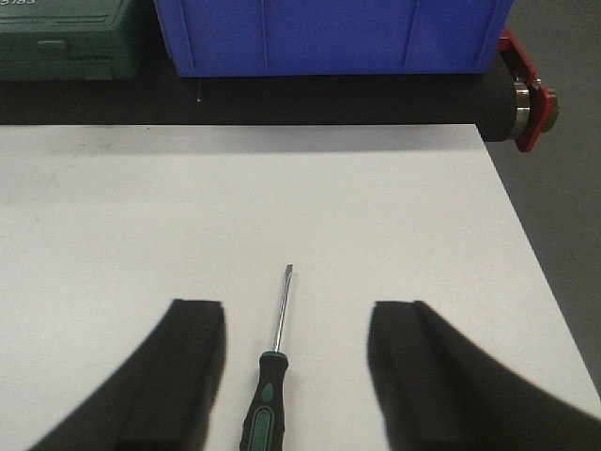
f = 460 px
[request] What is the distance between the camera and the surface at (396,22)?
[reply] About 59.2cm.
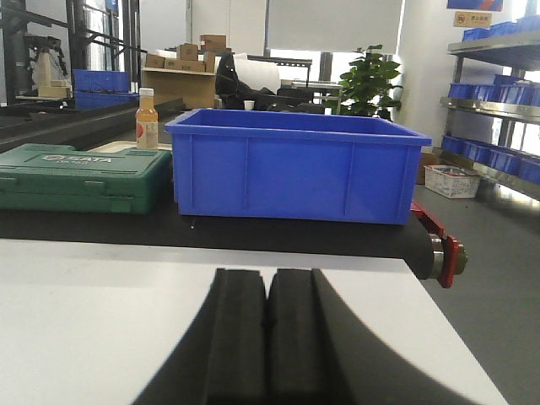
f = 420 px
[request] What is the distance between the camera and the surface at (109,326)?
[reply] About 51.3cm.
